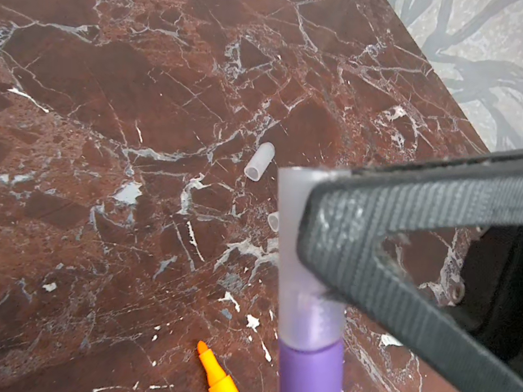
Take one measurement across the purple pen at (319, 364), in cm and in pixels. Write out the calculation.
True size: about 1.3 cm
Endpoints: (279, 364), (342, 365)
Apparent size = sqrt((342 - 279)^2 + (365 - 364)^2) = 63 px
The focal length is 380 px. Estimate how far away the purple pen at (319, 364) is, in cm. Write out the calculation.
Distance from the camera = focal length * true size / apparent size = 380 * 1.3 / 63 = 7.8 cm
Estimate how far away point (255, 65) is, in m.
0.41
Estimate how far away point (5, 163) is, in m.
0.24
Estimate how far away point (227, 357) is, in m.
0.26
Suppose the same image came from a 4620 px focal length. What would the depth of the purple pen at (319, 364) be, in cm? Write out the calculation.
Distance from the camera = focal length * true size / apparent size = 4620 * 1.3 / 63 = 95.3 cm
